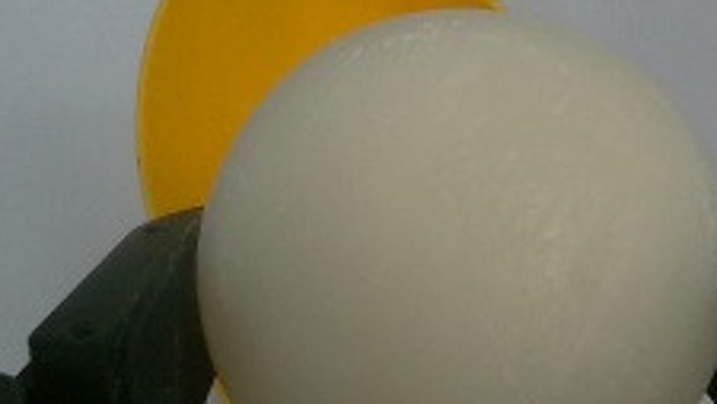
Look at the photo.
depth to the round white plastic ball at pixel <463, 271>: 2.7 in
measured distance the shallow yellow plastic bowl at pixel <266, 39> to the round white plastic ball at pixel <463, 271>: 3.4 in
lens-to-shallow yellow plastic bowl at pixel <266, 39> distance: 5.6 in
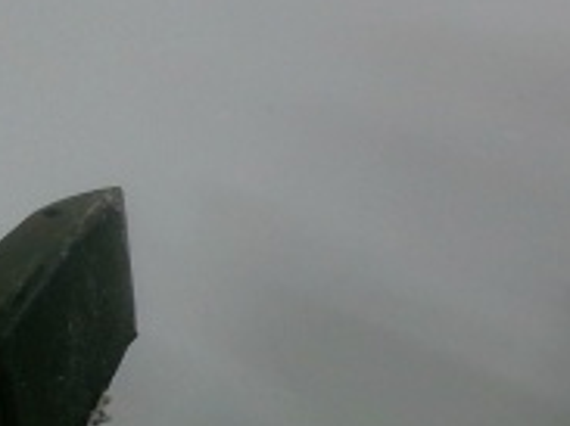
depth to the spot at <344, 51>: 6.1 in
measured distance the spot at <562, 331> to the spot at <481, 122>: 1.8 in
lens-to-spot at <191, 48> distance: 6.5 in
